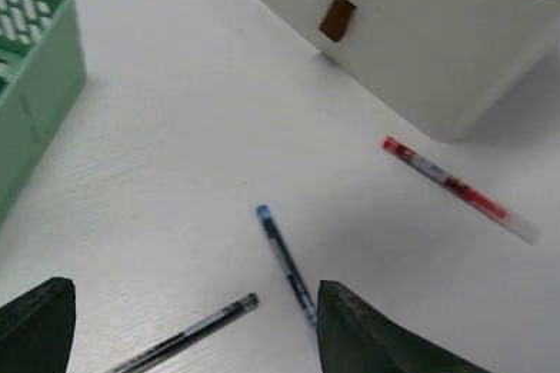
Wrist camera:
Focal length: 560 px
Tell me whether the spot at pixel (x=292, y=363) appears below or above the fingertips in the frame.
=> In the frame, the spot at pixel (x=292, y=363) is below the fingertips.
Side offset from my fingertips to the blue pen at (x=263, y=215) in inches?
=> 1.6 inches to the right to line up with the blue pen at (x=263, y=215).
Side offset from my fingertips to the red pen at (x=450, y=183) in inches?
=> 7.7 inches to the right to line up with the red pen at (x=450, y=183).
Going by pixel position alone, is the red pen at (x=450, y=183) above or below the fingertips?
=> In the photo, the red pen at (x=450, y=183) is above the fingertips.
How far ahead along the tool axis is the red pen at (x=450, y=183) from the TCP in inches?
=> 9.2 inches along the approach axis.
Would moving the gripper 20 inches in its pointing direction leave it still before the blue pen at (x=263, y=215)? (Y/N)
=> N
